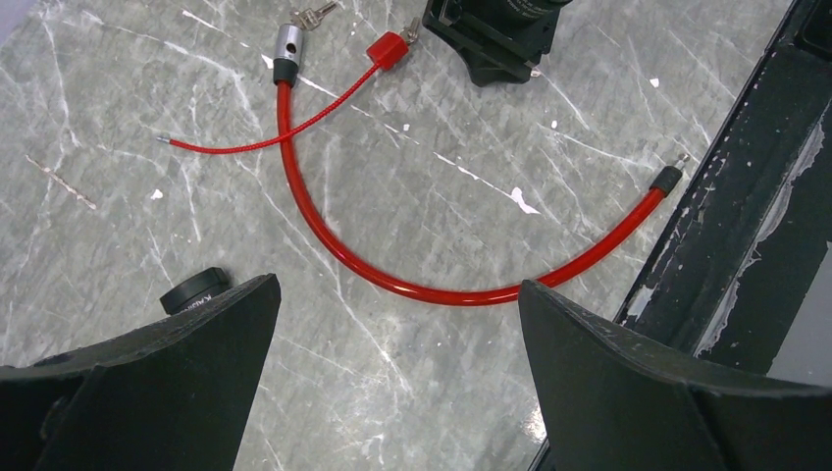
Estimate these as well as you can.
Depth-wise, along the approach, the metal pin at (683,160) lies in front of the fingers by 21.9 cm.
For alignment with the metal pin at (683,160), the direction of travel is right.
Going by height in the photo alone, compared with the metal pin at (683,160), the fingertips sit lower.
